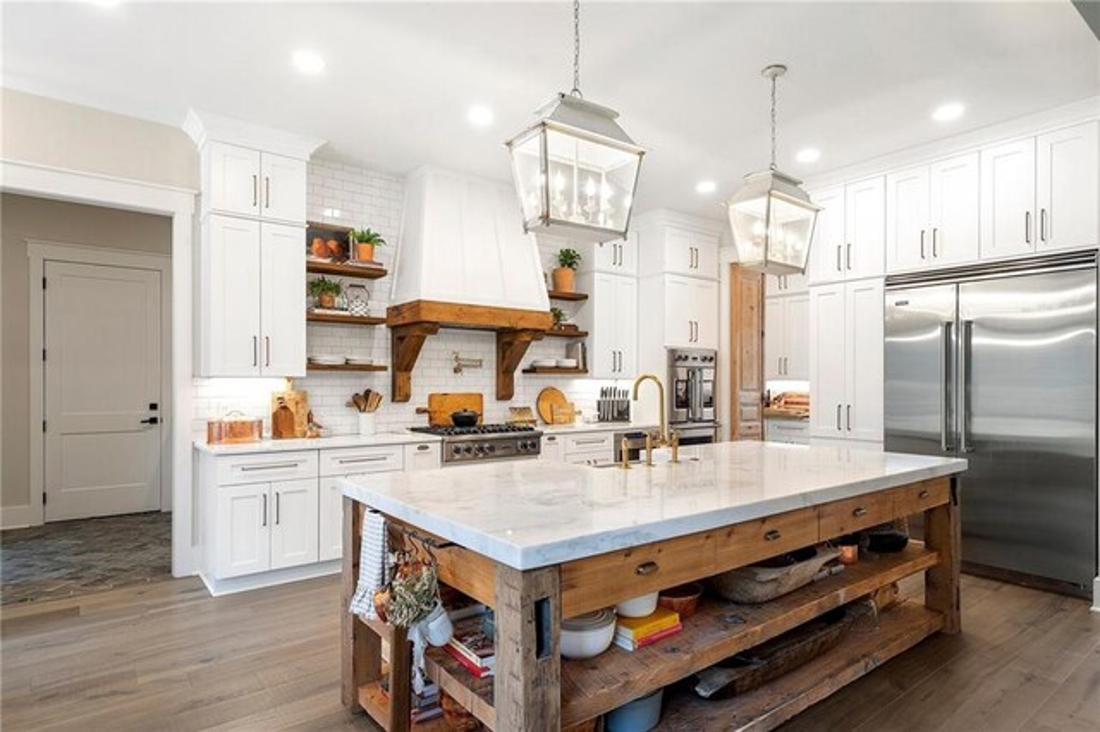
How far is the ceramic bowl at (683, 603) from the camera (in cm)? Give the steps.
Edges: (658, 600), (700, 600)
Actual span ≈ 15.7 cm
Span in pixels = 700 - 658 = 42 px
Focal length ≈ 630 px
Depth = focal length × actual span / span in pixels = 630 × 15.7 / 42 = 235.5 cm
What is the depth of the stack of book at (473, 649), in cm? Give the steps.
Edges: (481, 613), (480, 677)
Actual span ≈ 21.0 cm
Span in pixels = √((481 - 480)² + (677 - 613)²) = 64 px
Depth = focal length × actual span / span in pixels = 630 × 21.0 / 64 = 206.7 cm
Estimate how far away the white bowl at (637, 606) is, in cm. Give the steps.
Edges: (616, 612), (658, 601)
Actual span ≈ 14.6 cm
Span in pixels = √((658 - 616)² + (612 - 601)²) = 43 px
Depth = focal length × actual span / span in pixels = 630 × 14.6 / 43 = 213.9 cm
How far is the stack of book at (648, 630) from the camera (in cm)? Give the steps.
Edges: (614, 638), (682, 622)
Actual span ≈ 23.0 cm
Span in pixels = √((682 - 614)² + (638 - 622)²) = 70 px
Depth = focal length × actual span / span in pixels = 630 × 23.0 / 70 = 207.0 cm
